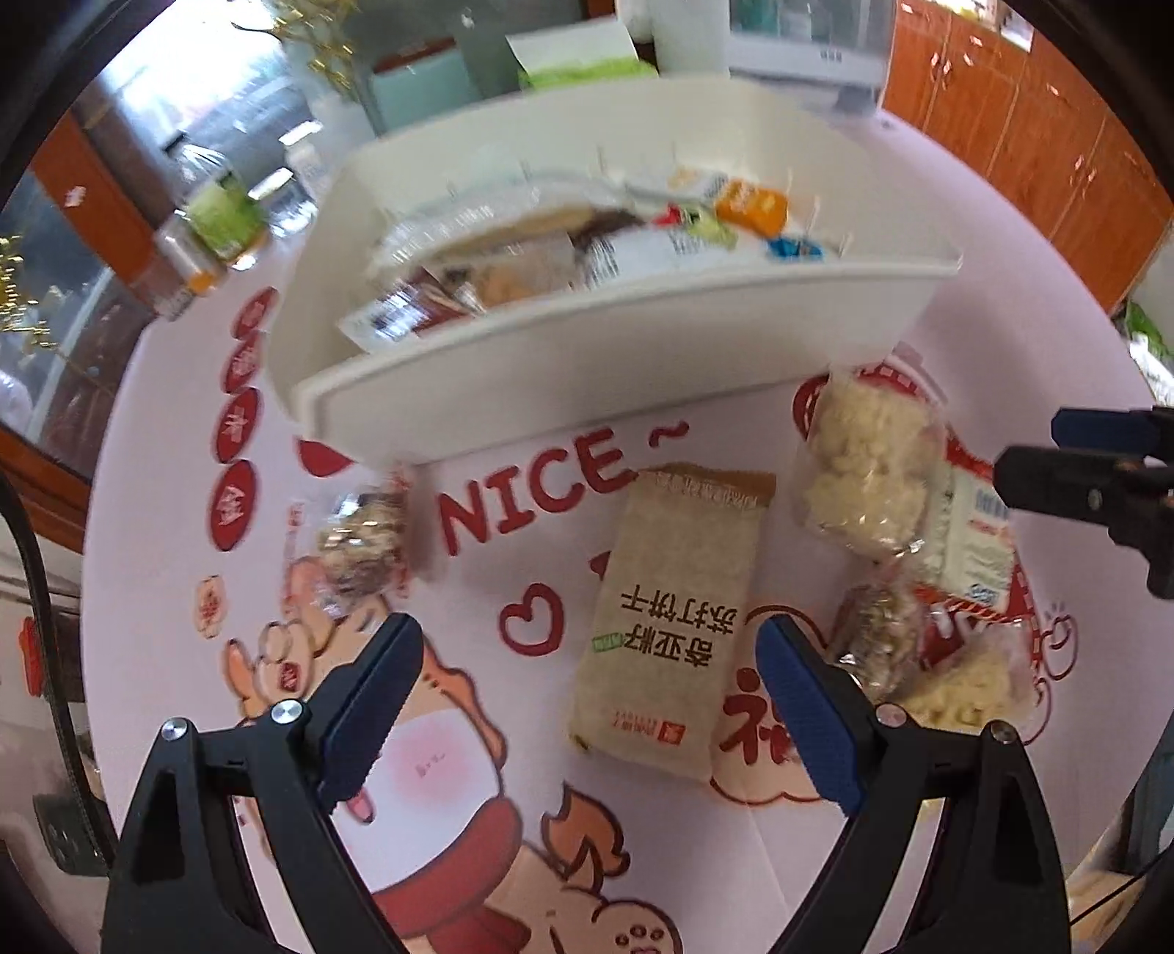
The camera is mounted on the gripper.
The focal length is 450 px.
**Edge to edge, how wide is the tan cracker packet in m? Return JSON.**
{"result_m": 0.055}

